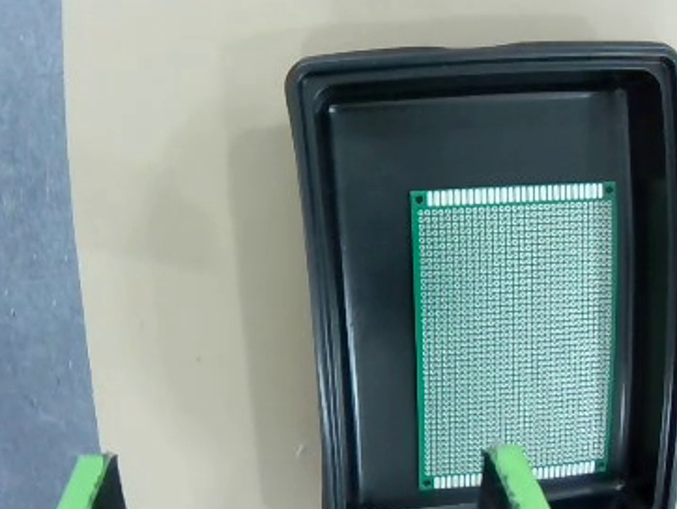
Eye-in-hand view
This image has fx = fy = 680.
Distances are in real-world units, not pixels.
Based on this photo, what's the distance between the spot at pixel (513,367) and the spot at pixel (649,75)?
=> 12.0 centimeters.
Estimate the distance that separates the spot at pixel (251,158) and the spot at pixel (346,290).
=> 6.0 centimeters.
What's the camera depth reading for the spot at pixel (513,367)?
=> 25.4 centimeters.
Please give distance of the spot at pixel (431,92) from the spot at pixel (481,81).
=> 1.9 centimeters.
Please tell me the depth of the spot at pixel (649,75) as seen from the camera.
=> 21.3 centimeters.
Please tell me the depth of the spot at pixel (346,290) as seen from the camera.
=> 24.9 centimeters.
